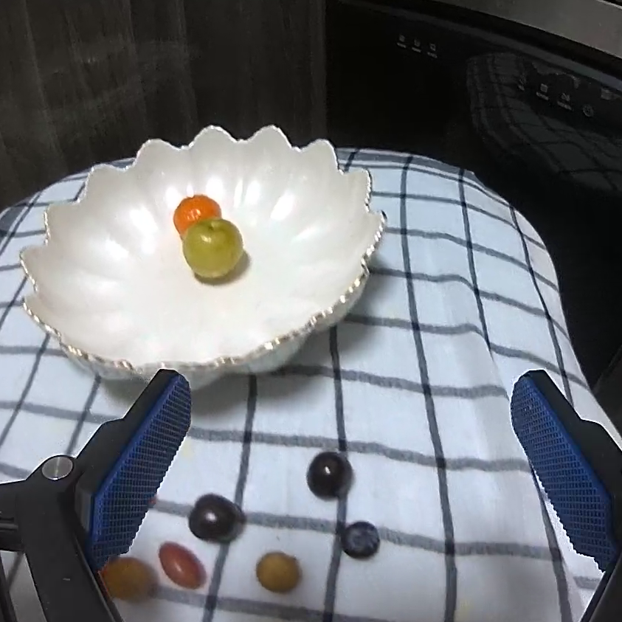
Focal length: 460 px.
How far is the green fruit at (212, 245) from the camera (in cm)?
36.0
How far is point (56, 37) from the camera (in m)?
0.456
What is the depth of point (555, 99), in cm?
42.9
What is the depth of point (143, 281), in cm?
35.6
